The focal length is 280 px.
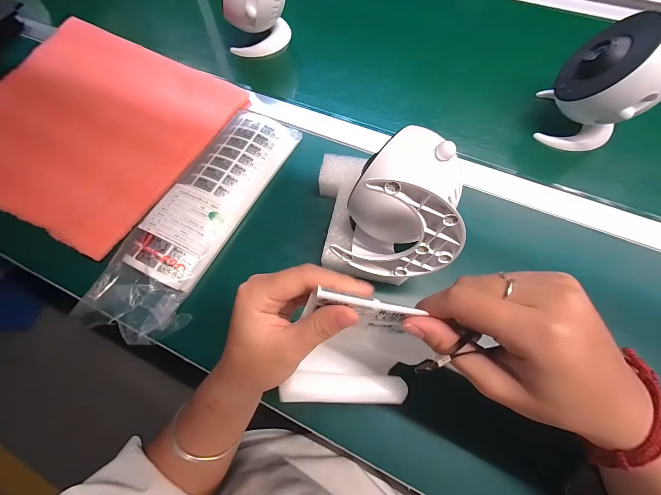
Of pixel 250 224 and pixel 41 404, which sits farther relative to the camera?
pixel 41 404

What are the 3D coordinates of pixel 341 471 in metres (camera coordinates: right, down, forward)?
(0.014, 0.265, 0.332)

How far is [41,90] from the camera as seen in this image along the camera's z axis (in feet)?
1.503

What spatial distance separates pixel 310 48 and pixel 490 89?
34.5 cm

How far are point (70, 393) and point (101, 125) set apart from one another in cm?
117.0

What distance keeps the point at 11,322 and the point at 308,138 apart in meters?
1.275

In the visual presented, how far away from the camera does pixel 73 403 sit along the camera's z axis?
1073 millimetres

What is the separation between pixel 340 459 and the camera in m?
0.344

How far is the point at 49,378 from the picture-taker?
3.516 ft

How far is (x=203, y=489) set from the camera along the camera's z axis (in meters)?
0.250

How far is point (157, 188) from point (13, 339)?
44.40 inches

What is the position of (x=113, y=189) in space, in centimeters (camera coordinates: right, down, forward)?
(-31.8, -8.5, 41.1)

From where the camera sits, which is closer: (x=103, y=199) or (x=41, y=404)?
(x=103, y=199)

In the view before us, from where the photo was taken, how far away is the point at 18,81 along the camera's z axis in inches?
18.32

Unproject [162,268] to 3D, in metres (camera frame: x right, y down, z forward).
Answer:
(-0.197, 0.025, 0.329)

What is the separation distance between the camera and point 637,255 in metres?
0.329

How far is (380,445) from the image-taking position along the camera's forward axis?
28.5 centimetres

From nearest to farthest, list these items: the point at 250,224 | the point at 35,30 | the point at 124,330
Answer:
the point at 124,330, the point at 250,224, the point at 35,30

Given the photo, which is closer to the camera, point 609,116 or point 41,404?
point 609,116

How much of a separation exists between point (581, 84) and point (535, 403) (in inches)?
16.02

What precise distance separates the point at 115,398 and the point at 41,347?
1.084 ft

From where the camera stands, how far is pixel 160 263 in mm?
330

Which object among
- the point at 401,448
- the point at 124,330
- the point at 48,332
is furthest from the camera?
the point at 48,332
